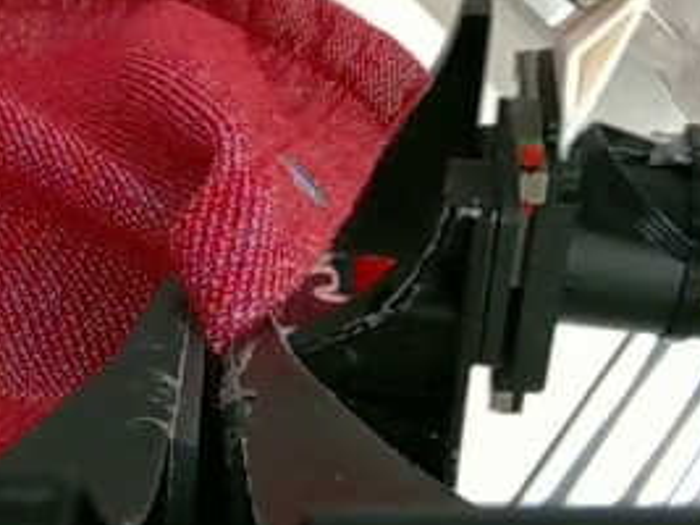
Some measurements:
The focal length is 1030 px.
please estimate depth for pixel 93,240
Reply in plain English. It's about 16.5 cm away.
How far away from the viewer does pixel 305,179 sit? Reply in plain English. About 15.1 cm from the camera.
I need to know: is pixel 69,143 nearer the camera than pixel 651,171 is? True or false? true
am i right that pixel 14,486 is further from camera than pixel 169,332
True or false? false
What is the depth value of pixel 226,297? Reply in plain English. The depth is 12.3 cm.
